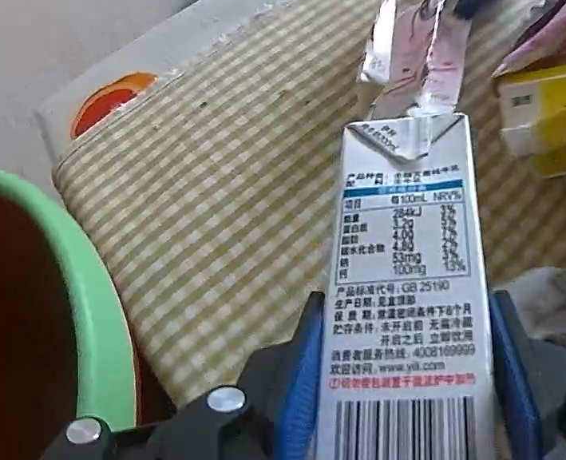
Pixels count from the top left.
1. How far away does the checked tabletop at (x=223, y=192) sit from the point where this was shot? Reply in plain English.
It's roughly 25.4 centimetres from the lens.
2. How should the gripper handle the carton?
Hold it gently by its sides and keep it upright, so it isn't crushed and nothing spills.
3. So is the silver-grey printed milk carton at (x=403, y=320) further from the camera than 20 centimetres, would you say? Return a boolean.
False
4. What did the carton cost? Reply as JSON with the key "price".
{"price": "can't tell from the photo"}
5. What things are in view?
printed carton, gripper, checked cloth surface, green-rimmed container, yellow and white packaging
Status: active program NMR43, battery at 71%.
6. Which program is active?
The active program is NMR43.
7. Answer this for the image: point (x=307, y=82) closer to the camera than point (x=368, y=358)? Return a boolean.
False
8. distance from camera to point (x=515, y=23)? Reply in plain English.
Its depth is about 27.0 centimetres.
